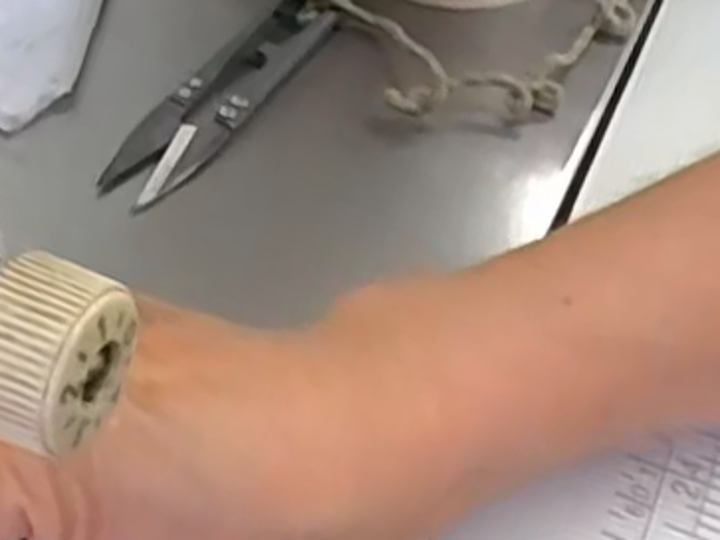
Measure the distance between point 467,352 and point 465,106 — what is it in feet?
0.384

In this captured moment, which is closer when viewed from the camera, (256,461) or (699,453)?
(256,461)

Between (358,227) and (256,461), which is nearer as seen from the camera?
(256,461)

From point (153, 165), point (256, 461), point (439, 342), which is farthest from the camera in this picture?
point (153, 165)

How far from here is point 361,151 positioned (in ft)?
1.070

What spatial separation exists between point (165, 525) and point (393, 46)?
183 mm

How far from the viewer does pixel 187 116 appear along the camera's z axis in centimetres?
32.5

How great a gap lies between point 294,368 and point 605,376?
0.193 feet

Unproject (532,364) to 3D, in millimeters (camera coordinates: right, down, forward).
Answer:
(32, 17, 228)

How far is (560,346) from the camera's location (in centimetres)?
23.0

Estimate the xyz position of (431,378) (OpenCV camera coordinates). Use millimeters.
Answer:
(13, 20, 226)

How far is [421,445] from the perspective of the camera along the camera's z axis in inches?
8.68

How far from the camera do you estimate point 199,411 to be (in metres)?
0.205

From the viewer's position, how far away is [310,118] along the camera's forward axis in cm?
32.9

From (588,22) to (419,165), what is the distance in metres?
0.070

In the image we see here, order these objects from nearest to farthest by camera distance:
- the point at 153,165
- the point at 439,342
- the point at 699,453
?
the point at 439,342
the point at 699,453
the point at 153,165

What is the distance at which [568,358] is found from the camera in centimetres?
22.9

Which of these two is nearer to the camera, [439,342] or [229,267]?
[439,342]

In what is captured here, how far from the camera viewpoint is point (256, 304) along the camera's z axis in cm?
31.7

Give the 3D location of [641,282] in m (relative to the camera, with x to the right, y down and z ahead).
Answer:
(0.054, 0.002, 0.238)

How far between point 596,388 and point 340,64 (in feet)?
0.481

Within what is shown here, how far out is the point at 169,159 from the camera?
314 millimetres
